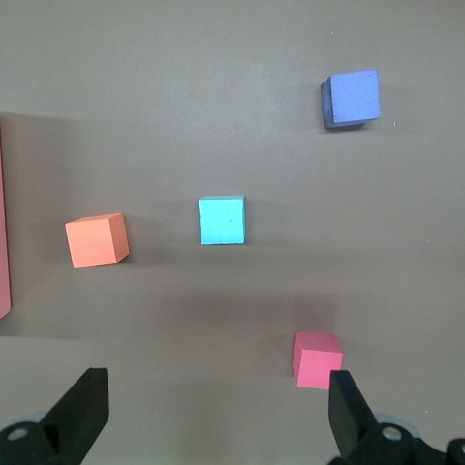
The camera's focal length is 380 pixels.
Suppose the cube near (98,237) gets nudged to the right in the picture; would it end up more centred?
yes
Approaching the blue block near (350,94) to sweep it over to the cube near (98,237): come at it from the right or left, in camera terms?
right
Cutting away the image from the bottom up, is the blue block near (350,94) gone before the cube near (98,237)?
no
